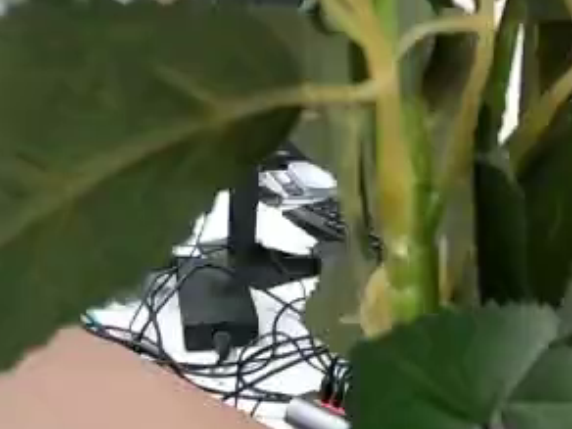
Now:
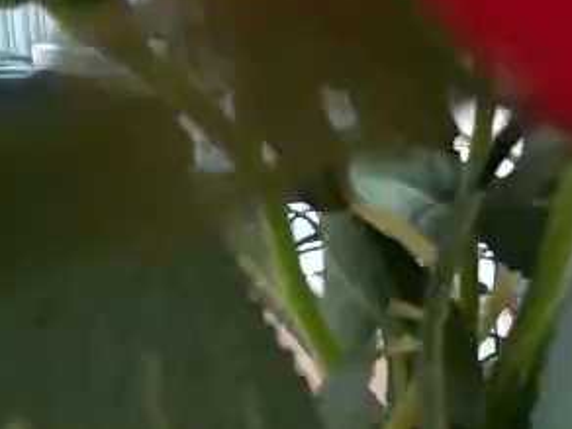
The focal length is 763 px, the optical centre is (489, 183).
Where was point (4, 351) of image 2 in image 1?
out of view
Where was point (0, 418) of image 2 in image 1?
out of view
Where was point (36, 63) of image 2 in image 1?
out of view
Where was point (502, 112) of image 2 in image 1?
out of view
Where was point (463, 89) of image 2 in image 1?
out of view
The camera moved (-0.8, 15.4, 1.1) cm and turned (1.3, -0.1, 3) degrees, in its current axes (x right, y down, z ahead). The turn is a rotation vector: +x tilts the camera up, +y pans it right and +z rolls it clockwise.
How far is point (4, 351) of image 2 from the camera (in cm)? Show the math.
Same point in image 1: out of view, so can't triangulate
Depth ≈ 6.5 cm
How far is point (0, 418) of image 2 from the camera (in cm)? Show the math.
Same point in image 1: out of view, so can't triangulate
Depth ≈ 6.4 cm
